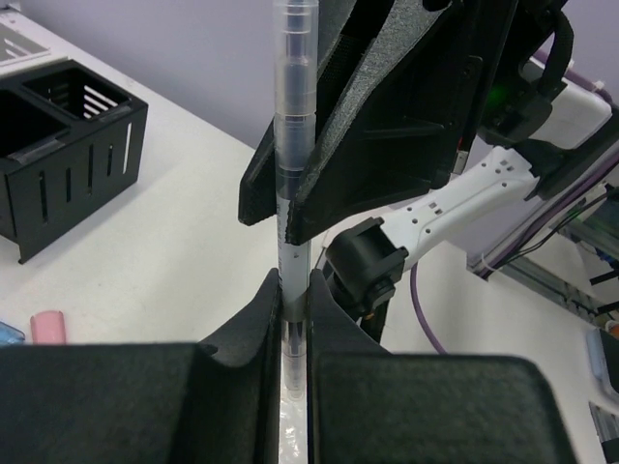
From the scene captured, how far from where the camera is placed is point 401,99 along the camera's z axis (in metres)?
0.132

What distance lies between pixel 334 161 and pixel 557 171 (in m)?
0.431

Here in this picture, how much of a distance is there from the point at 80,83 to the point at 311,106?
1.589ft

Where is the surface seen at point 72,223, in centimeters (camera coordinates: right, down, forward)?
(-28.8, -1.3, 44.1)

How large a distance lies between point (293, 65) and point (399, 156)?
67 millimetres

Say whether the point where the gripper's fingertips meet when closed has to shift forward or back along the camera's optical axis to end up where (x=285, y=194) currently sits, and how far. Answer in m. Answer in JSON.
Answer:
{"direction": "back", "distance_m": 0.049}

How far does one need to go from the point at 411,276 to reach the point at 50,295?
0.407 metres

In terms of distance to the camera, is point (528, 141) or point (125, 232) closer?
point (528, 141)

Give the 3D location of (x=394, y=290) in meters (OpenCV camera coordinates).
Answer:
(0.087, 0.062, 0.418)

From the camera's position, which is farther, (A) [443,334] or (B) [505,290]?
(B) [505,290]

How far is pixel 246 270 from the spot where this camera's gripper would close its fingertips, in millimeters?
378

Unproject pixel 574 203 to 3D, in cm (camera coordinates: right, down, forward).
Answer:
(42.5, -5.1, 61.0)

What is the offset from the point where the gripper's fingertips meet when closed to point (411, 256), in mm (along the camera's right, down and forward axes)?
(115, 0, 272)

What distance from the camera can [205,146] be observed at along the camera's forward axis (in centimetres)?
65.9

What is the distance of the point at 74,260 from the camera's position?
423 millimetres

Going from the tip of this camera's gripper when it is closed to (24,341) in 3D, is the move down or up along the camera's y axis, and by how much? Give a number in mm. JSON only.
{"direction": "down", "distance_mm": 76}

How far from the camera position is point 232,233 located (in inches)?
21.66

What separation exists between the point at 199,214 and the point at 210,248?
0.216 feet

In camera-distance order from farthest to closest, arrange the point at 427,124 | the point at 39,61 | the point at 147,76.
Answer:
the point at 147,76
the point at 39,61
the point at 427,124

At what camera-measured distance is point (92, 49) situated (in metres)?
0.734

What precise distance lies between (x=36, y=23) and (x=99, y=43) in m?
0.136

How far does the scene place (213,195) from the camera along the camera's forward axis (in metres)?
0.586

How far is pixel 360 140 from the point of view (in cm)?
11.0

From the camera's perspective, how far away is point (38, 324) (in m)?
0.355

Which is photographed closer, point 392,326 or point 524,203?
point 392,326

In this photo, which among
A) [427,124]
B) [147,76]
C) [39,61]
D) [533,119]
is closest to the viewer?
[427,124]

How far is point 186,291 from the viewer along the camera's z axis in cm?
45.6
